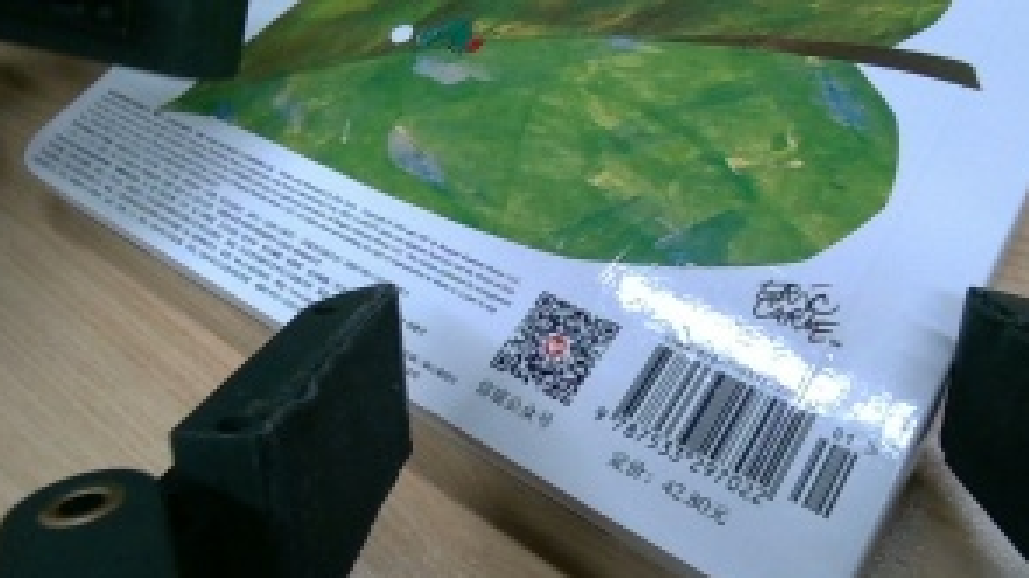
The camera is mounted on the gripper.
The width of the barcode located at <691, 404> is 1.0 cm.
